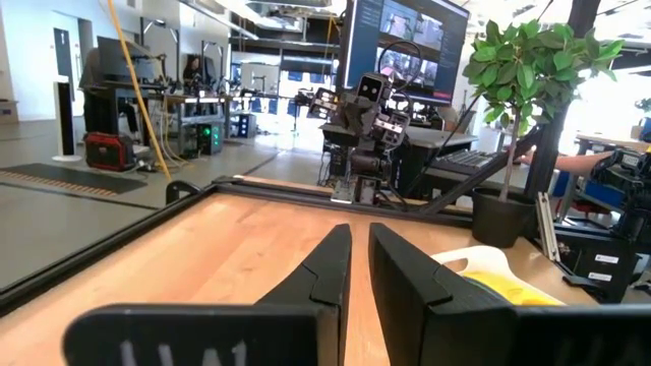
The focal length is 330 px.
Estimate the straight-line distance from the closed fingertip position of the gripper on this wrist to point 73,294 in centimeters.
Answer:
43.3

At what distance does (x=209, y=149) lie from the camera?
467.3cm

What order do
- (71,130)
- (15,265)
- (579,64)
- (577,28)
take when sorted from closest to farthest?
(579,64)
(577,28)
(15,265)
(71,130)

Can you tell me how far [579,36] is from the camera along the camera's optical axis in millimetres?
594

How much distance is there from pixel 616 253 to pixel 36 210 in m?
3.484

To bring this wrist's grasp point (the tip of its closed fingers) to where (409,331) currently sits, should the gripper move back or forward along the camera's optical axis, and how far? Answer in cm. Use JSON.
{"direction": "back", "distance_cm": 4.1}

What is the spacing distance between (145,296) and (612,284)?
0.930 meters

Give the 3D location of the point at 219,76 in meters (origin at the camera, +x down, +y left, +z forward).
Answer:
(-1.685, 1.676, 5.042)

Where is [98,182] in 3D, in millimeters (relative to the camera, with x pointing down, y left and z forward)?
(-40, 2358, 3343)

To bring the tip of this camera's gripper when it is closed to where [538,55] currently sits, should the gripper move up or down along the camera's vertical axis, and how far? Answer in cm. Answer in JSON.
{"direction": "up", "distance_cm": 23.9}

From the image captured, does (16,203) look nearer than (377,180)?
No

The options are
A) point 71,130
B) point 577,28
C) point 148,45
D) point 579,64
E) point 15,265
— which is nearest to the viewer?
point 579,64

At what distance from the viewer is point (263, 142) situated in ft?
17.309

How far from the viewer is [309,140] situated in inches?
212.18

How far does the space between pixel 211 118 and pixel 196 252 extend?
4.444m

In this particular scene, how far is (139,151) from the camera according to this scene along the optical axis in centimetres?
402.2

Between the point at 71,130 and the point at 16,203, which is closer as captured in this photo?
the point at 16,203

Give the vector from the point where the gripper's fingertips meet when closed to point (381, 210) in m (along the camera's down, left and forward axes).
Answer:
(0.038, -0.114, 0.651)

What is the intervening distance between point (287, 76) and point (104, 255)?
4.884 metres

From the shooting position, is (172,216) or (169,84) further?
(169,84)

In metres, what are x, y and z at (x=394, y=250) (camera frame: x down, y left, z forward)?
(0.016, -0.017, 0.083)

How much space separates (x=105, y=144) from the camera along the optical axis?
11.921 feet

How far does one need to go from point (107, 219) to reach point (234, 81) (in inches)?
119.42

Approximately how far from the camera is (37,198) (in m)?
2.813

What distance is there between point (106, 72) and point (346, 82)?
4003 millimetres

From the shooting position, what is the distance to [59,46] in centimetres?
495.3

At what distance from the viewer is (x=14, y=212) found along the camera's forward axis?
2.519 m
